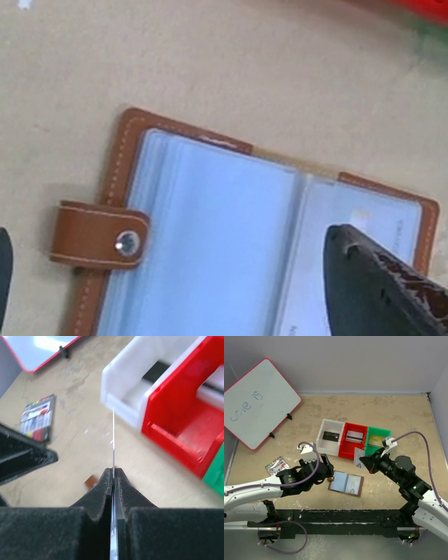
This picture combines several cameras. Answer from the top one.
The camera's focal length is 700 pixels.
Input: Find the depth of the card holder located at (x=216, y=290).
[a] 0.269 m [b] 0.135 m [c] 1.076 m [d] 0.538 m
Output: [a] 0.269 m
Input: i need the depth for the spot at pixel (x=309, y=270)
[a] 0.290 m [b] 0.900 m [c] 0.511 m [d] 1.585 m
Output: [a] 0.290 m
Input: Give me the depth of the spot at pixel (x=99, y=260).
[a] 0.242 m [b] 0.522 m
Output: [a] 0.242 m
